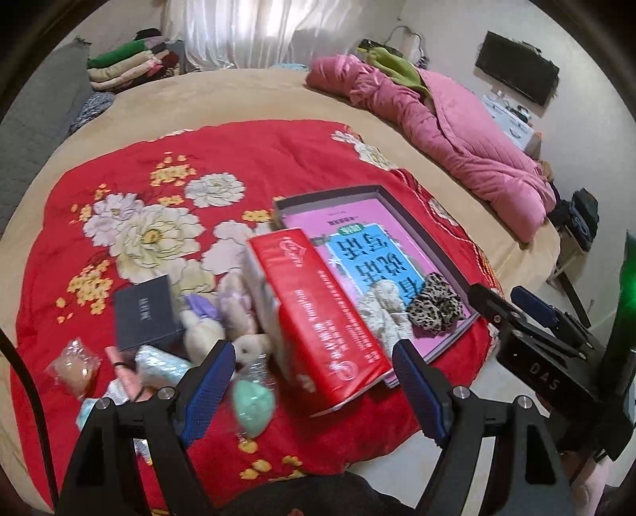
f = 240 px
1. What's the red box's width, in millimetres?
Around 79 millimetres across.
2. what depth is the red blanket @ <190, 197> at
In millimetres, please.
I'd say 376 millimetres.
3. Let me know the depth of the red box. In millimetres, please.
I'd estimate 188 millimetres.
